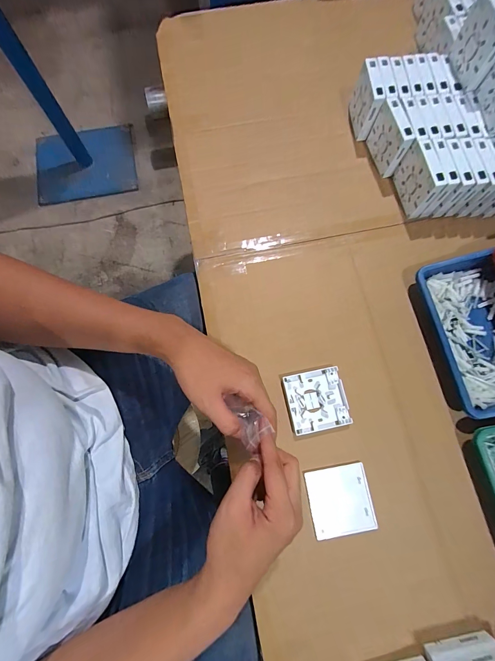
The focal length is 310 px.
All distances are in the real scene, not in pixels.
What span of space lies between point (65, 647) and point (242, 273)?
19.37 inches

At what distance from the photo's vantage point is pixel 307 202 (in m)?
0.562

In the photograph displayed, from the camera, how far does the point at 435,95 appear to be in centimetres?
51.3

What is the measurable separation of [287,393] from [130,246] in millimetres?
1145

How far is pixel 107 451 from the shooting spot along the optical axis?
35.2 centimetres

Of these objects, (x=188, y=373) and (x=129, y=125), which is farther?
(x=129, y=125)

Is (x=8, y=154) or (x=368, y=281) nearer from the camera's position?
(x=368, y=281)

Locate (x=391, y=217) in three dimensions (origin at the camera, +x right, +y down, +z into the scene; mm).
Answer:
(261, -205, 553)

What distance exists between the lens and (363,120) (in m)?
0.558

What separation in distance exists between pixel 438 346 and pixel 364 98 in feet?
1.490

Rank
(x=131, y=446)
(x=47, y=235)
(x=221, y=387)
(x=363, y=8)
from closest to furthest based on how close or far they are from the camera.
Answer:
(x=221, y=387) → (x=131, y=446) → (x=363, y=8) → (x=47, y=235)

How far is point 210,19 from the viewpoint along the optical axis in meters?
0.695

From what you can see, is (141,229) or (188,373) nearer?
(188,373)

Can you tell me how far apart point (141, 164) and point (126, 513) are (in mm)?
1510

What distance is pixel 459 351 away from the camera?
47.4 centimetres

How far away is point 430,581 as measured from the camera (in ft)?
1.334

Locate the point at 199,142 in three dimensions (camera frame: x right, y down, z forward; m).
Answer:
(-0.091, -0.357, 0.582)

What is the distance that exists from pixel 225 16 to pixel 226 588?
1022 millimetres

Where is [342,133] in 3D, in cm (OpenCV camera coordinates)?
(18.6, -38.6, 59.9)

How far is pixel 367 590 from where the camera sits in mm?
416

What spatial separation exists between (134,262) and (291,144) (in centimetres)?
94.4

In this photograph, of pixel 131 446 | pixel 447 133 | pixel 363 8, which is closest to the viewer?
pixel 131 446

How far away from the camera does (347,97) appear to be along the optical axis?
600mm
